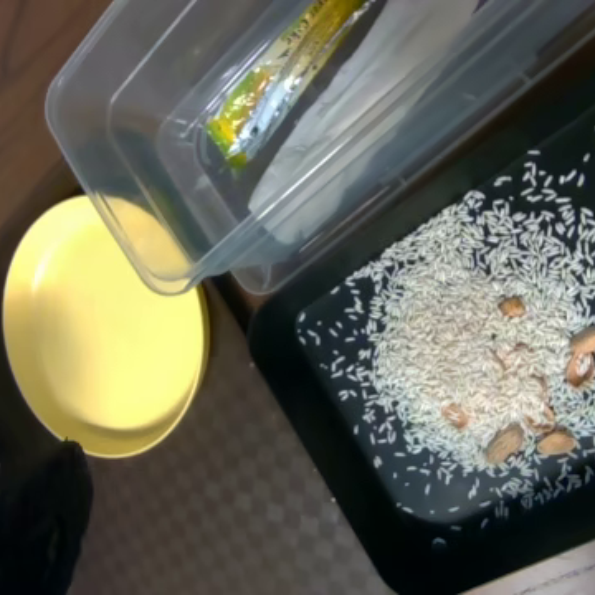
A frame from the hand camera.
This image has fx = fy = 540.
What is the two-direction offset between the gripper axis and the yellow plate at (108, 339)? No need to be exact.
Left 18 centimeters and down 12 centimeters.
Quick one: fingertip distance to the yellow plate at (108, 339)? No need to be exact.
35 centimeters.
